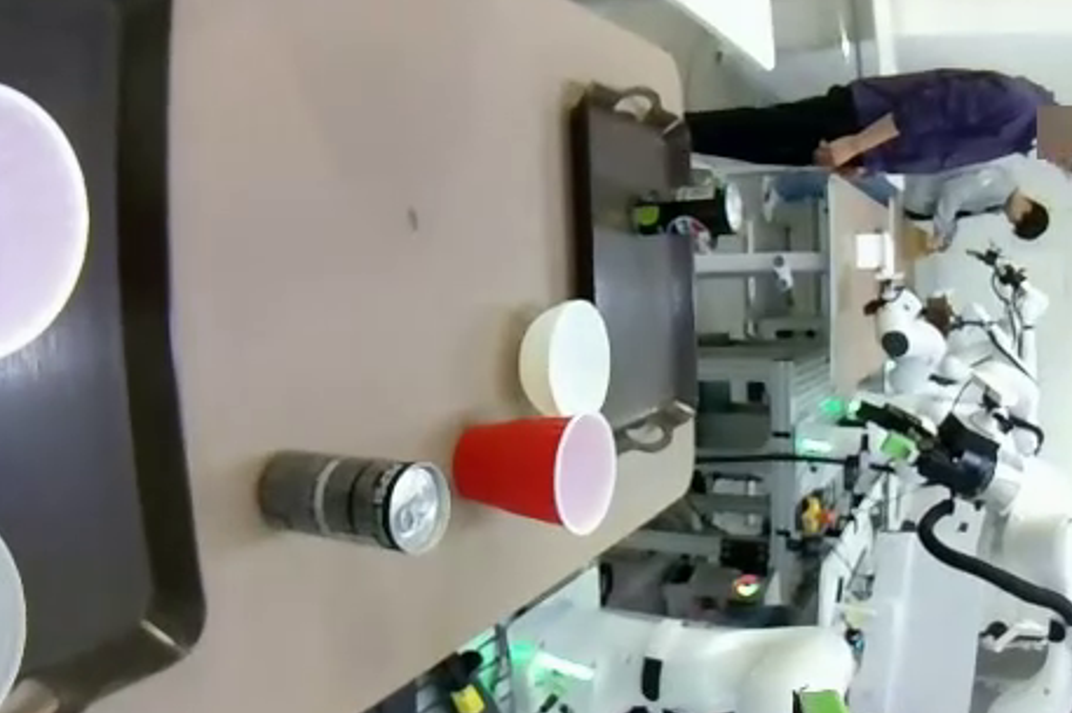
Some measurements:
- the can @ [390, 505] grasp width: 0.051 m
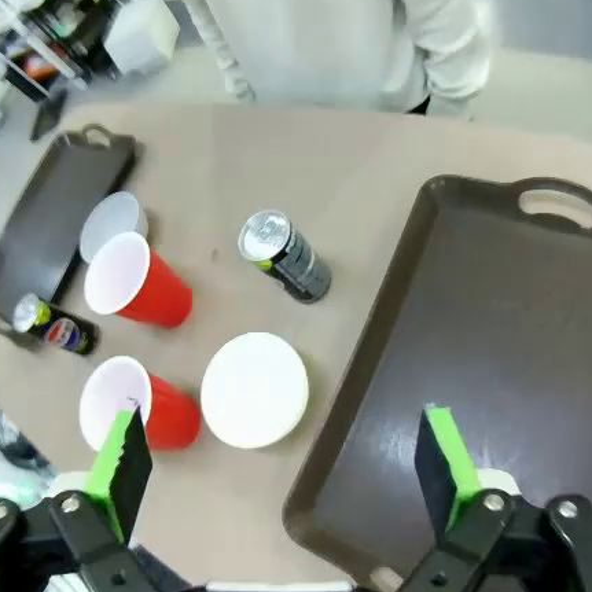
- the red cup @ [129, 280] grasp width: 0.084 m
